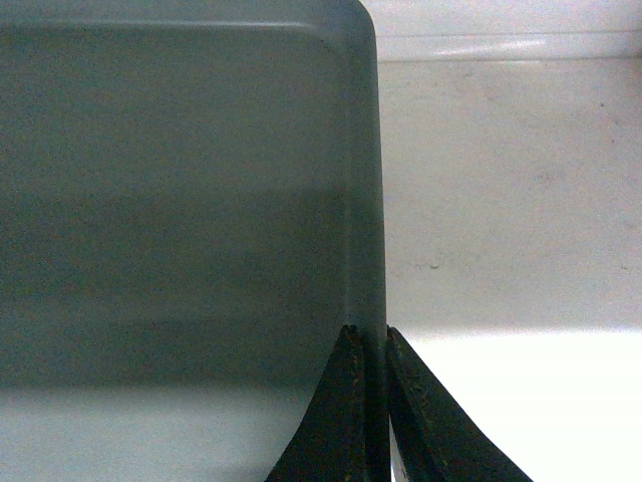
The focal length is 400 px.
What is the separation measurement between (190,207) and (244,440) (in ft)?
0.23

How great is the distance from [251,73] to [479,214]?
147 mm

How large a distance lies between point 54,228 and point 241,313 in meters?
0.07

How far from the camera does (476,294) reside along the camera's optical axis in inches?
7.97

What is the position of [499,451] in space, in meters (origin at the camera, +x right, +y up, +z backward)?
(0.027, -0.033, -0.064)

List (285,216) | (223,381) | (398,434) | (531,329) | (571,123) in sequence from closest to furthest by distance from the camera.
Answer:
(398,434)
(223,381)
(285,216)
(531,329)
(571,123)

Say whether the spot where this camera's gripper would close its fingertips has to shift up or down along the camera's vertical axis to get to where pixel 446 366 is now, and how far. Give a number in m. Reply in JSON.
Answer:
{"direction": "down", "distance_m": 0.032}

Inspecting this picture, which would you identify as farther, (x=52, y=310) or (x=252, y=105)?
(x=252, y=105)

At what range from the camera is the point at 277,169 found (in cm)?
13.2

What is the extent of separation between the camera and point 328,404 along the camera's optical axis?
0.237 ft

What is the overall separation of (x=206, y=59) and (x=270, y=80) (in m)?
0.03

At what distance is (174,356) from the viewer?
10.3cm

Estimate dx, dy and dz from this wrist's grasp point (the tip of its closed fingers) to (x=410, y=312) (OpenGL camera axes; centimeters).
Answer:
(3.1, -1.0, -9.7)

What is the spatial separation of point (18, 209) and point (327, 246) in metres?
0.10

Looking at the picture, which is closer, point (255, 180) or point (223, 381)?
point (223, 381)

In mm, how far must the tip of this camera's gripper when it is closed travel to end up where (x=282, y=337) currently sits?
22

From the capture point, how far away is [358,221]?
11.6cm

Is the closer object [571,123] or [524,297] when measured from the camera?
[524,297]

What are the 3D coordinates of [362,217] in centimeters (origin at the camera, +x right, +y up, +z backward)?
(1.0, 0.8, -11.4)

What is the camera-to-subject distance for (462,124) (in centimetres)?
27.1

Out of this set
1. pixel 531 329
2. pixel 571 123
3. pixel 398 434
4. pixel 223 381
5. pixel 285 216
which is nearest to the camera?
pixel 398 434

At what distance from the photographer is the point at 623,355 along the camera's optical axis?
0.606 ft

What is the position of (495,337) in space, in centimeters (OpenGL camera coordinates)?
(7.9, -4.3, -19.0)

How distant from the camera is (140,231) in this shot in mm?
120

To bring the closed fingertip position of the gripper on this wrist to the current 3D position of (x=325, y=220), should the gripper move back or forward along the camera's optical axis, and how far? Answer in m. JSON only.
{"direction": "forward", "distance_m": 0.022}

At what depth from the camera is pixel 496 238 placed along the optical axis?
22.0 cm

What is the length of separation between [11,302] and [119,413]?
1.83 inches
